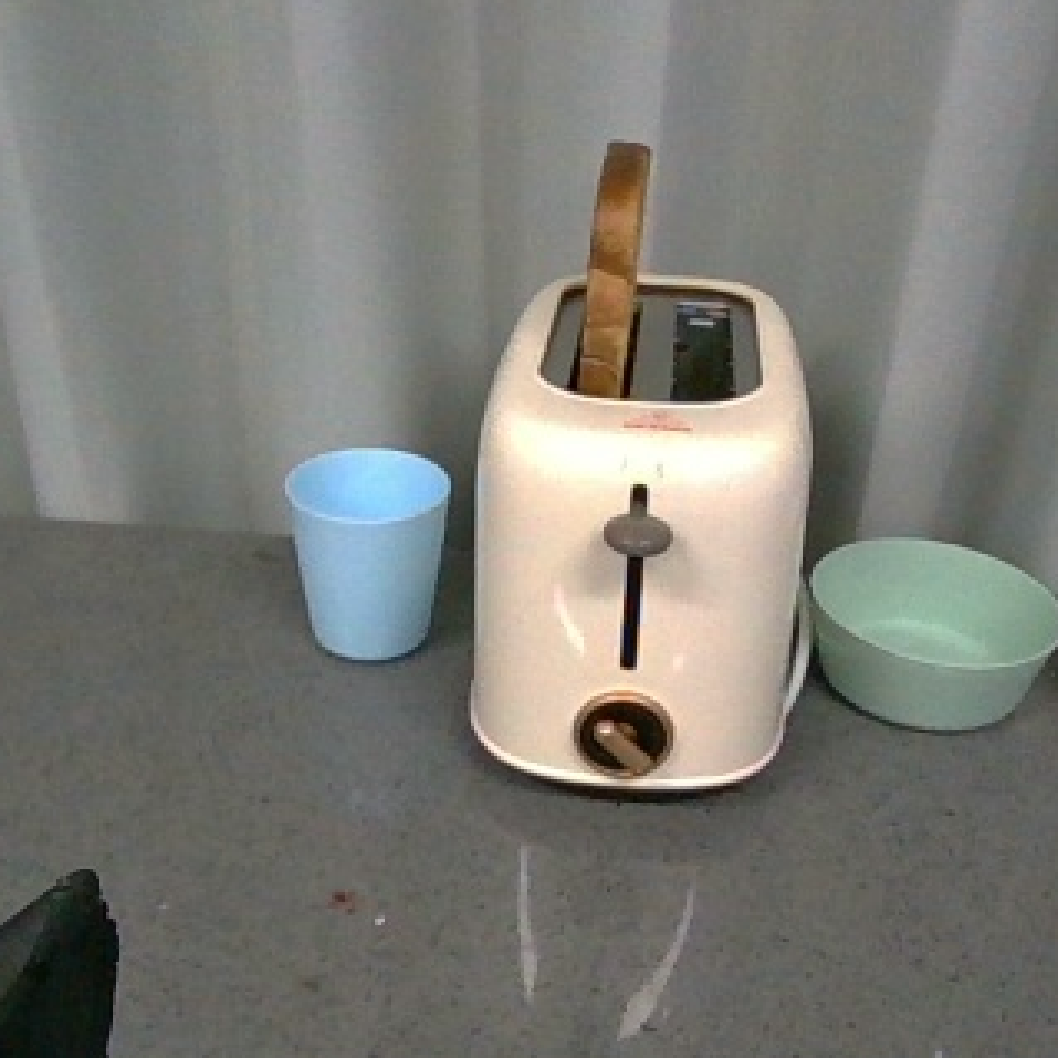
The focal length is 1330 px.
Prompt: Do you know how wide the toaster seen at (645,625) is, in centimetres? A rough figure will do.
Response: Roughly 12 centimetres.

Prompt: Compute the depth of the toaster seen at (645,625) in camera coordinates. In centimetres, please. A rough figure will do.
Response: Looks like 50 centimetres.

